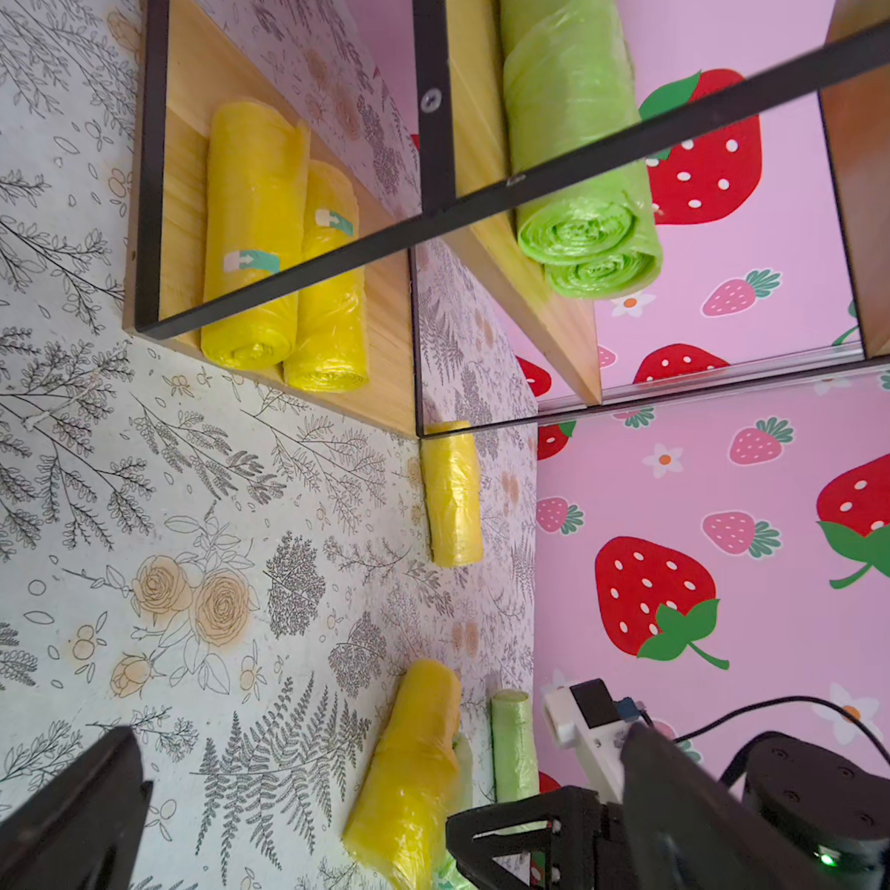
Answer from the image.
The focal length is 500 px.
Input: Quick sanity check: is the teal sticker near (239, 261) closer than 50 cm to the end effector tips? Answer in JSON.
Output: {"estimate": true}
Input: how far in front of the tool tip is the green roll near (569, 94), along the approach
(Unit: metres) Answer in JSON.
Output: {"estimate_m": 0.171}
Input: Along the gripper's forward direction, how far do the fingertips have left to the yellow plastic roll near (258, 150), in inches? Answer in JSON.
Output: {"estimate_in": 9.6}
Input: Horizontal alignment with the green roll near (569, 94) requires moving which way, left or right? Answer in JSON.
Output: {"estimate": "right"}
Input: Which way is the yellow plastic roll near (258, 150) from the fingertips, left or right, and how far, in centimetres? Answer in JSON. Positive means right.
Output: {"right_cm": -7.1}
